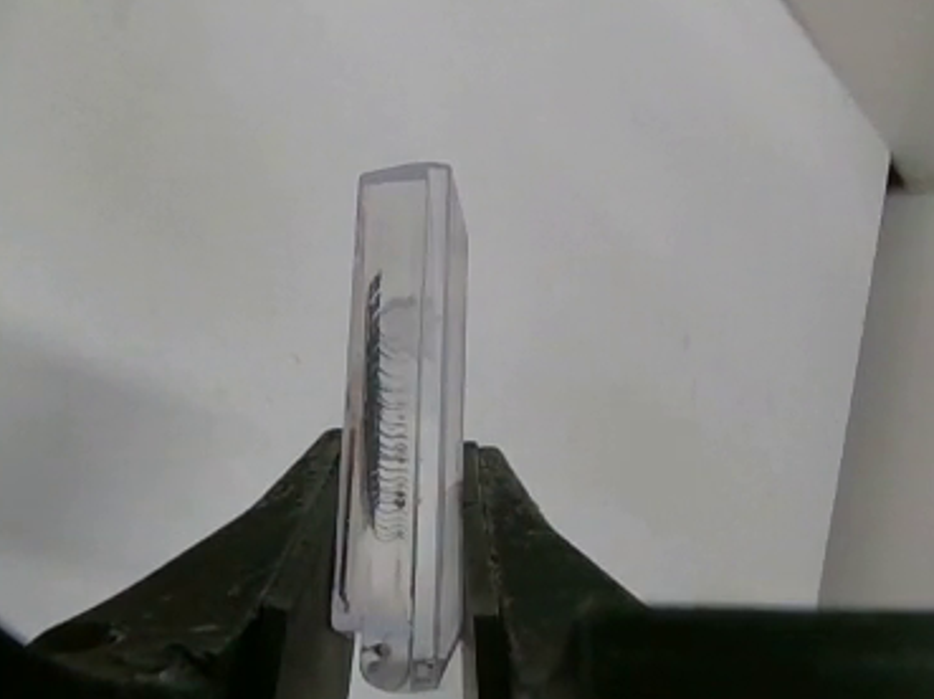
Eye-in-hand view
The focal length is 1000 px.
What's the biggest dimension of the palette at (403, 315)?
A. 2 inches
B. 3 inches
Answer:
B
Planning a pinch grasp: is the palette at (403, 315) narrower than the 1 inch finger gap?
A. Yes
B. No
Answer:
A
